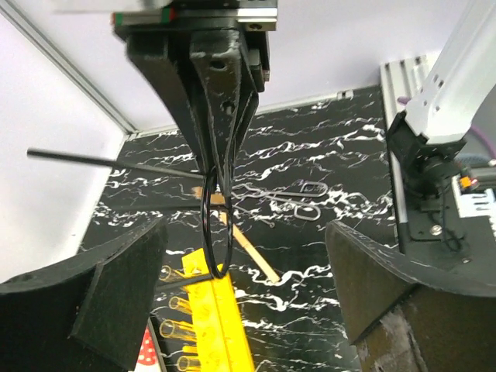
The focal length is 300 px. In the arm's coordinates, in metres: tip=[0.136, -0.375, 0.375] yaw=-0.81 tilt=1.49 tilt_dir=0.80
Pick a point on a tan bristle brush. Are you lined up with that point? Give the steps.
Tan bristle brush: at (243, 244)
Spot straight below the gripper: (344, 340)
Error right in the picture ≈ -0.150 m
Error up in the picture ≈ 0.164 m
Picture right, in the arm's axes = (cos(yaw), sin(yaw)) = (cos(-0.81), sin(-0.81)) = (0.689, -0.724)
Picture up, in the arm's axes = (-sin(yaw), cos(yaw)) = (0.724, 0.689)
Move = error right * picture right + error up * picture up = -0.150 * (0.689, -0.724) + 0.164 * (0.724, 0.689) = (0.015, 0.222) m
New position = tip + move = (0.136, -0.375) + (0.015, 0.222) = (0.151, -0.153) m
Length of the move = sqrt(0.015^2 + 0.222^2) = 0.223 m
Lined up (within 0.02 m)? 0.223 >= 0.02, so no
